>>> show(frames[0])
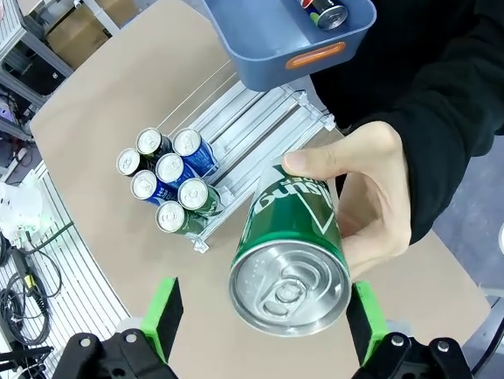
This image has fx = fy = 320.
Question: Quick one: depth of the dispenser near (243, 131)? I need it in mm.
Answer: The dispenser near (243, 131) is at a depth of 662mm.

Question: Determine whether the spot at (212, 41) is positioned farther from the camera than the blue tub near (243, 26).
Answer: yes

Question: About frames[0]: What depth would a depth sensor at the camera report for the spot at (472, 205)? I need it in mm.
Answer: Along the camera's viewing axis, the spot at (472, 205) is 1372mm out.

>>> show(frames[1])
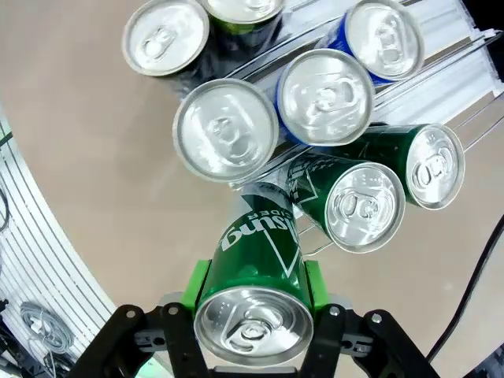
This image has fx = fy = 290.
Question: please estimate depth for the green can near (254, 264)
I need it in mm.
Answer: The camera's distance to the green can near (254, 264) comes out to 108mm.

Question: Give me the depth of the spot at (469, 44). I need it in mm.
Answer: Seen from the camera, the spot at (469, 44) lies at a depth of 242mm.

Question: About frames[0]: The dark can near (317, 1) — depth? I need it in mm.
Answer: The camera sees the dark can near (317, 1) at a depth of 390mm.

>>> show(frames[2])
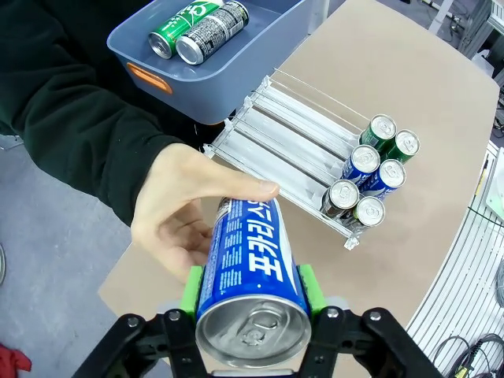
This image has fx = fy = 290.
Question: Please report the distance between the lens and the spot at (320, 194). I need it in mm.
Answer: The distance from the camera to the spot at (320, 194) is 583mm.

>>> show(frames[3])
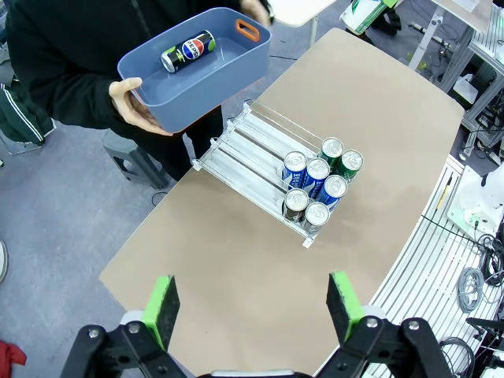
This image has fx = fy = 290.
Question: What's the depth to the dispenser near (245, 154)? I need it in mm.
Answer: In camera coordinates, the dispenser near (245, 154) has a depth of 776mm.

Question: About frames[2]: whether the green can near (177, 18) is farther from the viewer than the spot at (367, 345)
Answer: yes

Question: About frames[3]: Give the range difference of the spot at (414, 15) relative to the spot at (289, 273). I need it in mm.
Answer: How much farther the spot at (414, 15) is than the spot at (289, 273) from the camera: 1581mm.

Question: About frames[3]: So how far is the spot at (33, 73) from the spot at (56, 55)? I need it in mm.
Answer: The spot at (56, 55) lies at a distance from the spot at (33, 73) of about 64mm.

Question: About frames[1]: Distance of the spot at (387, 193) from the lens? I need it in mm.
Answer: The distance from the camera to the spot at (387, 193) is 148mm.

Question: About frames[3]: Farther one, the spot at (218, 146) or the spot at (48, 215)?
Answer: Comparing the spot at (48, 215) and the spot at (218, 146), the more distant object is the spot at (48, 215).

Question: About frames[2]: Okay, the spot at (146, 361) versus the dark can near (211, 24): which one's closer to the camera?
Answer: Comparing the spot at (146, 361) with the dark can near (211, 24), the nearer to the camera is the spot at (146, 361).

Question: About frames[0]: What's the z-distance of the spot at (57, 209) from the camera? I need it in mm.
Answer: Seen from the camera, the spot at (57, 209) lies at a depth of 864mm.

